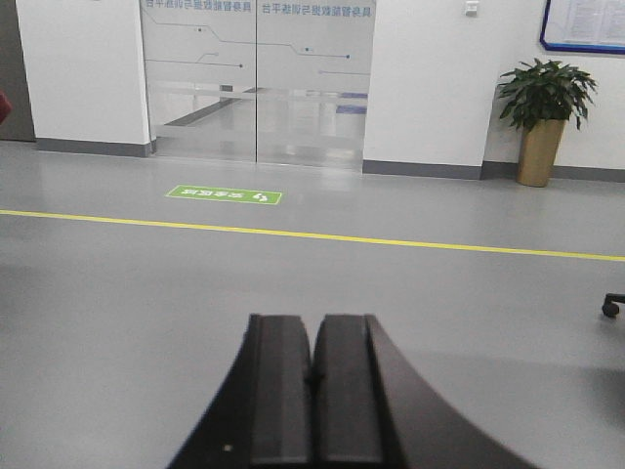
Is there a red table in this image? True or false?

false

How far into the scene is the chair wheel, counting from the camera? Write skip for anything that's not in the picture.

2.01 m

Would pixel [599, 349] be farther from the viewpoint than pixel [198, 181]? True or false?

false

